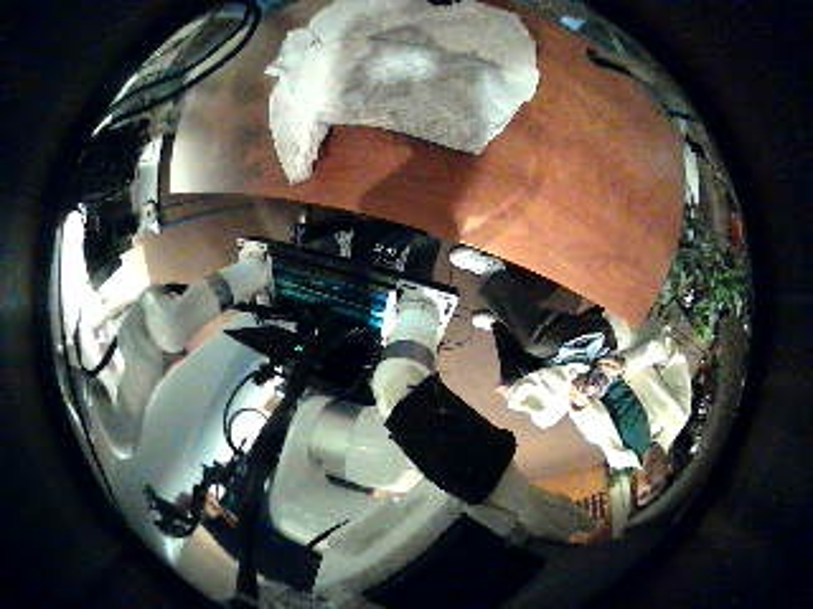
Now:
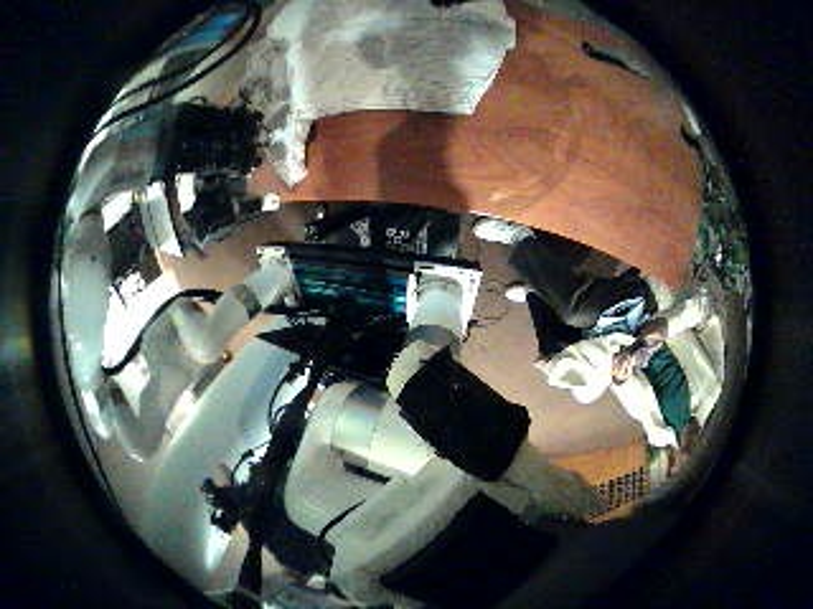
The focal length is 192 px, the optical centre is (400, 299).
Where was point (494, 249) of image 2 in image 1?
[465, 277]
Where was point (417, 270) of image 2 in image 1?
[400, 287]
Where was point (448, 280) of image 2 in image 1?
[427, 301]
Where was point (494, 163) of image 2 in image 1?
[488, 202]
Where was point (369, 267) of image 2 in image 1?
[350, 278]
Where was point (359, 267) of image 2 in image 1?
[340, 277]
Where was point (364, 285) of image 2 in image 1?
[342, 295]
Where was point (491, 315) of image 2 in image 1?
[456, 339]
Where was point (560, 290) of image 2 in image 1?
[524, 321]
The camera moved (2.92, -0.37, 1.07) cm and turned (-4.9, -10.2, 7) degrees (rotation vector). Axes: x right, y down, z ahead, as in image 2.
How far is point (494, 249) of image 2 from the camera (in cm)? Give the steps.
In image 1: (465, 277)
Lens distortion: small
With the camera's turn undone = (465, 277) rotated by (4.9, 10.2, -7) degrees = (503, 247)
Disparity in x = 503 − 494 = 9 px, too small to triangulate
Depth by eye ≈ 94.1 cm
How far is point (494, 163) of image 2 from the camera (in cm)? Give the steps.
In image 1: (488, 202)
Lens distortion: too large to triangulate
Depth by eye ≈ 20.0 cm
